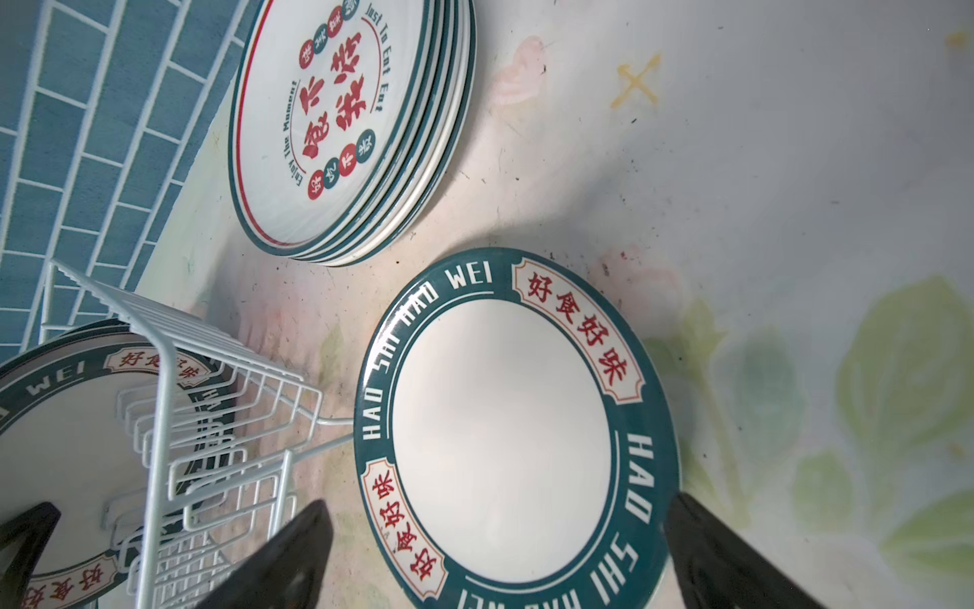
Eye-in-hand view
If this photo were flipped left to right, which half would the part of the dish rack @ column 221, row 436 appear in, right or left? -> Right
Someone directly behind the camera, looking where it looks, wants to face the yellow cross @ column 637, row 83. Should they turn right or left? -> Right
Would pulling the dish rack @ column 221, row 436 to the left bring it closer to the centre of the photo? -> No
